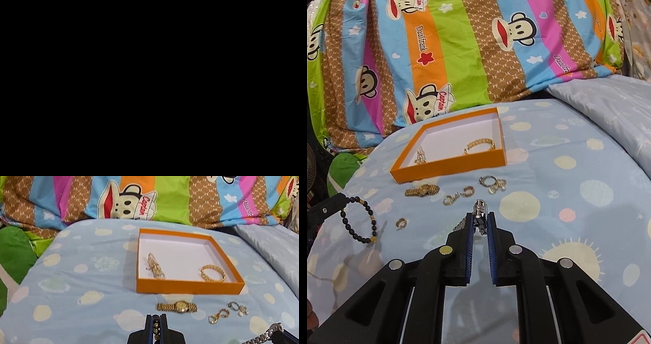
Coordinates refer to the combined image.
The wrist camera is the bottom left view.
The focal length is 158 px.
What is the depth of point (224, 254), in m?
0.354
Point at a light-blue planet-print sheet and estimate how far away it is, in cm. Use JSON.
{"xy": [66, 291], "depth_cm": 24.1}
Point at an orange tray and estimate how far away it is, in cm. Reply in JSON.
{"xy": [189, 289], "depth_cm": 26.3}
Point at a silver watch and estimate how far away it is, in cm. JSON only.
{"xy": [259, 338], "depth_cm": 16.9}
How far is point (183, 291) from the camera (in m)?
0.266
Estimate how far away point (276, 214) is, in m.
0.777
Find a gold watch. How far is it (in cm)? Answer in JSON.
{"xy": [177, 307], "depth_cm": 24.5}
